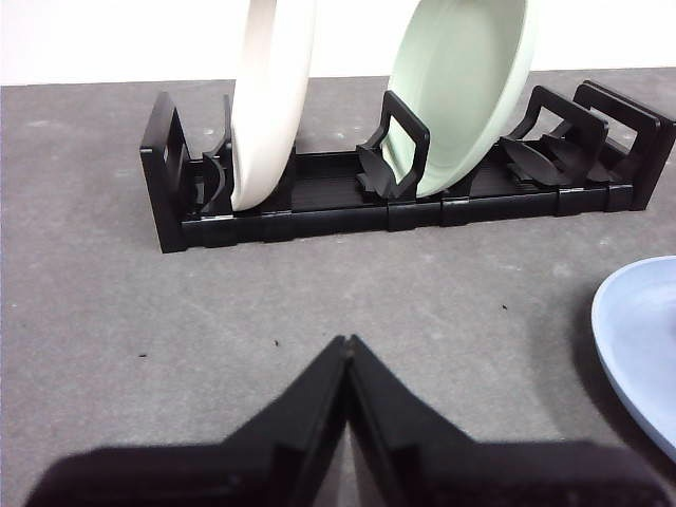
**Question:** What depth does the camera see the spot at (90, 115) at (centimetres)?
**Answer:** Its depth is about 56.3 cm.

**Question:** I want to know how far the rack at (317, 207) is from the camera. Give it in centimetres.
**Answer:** Estimated at 36.8 cm.

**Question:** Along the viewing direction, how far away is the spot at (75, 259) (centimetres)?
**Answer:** Somewhere near 33.6 cm.

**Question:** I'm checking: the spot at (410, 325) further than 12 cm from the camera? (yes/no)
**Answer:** Yes

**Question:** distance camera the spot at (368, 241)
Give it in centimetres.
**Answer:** It's about 36.9 cm away.

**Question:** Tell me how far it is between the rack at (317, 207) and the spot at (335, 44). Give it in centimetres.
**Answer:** Looks like 43.8 cm.

